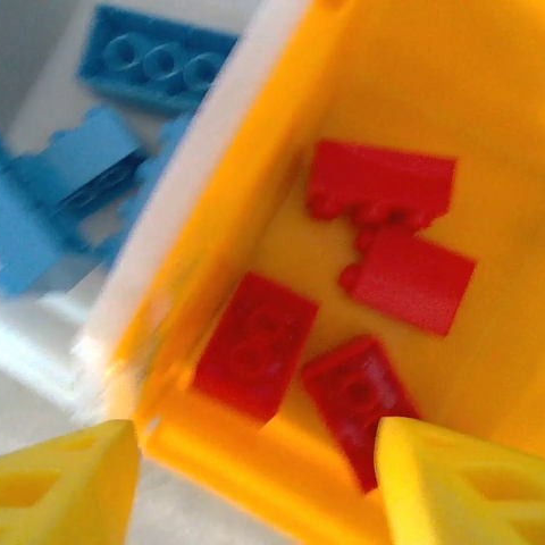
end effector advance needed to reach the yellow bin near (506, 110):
97 millimeters
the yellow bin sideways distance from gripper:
88 millimeters right
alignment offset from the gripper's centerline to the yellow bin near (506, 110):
88 millimeters right / 55 millimeters up
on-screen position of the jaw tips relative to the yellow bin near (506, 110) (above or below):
below
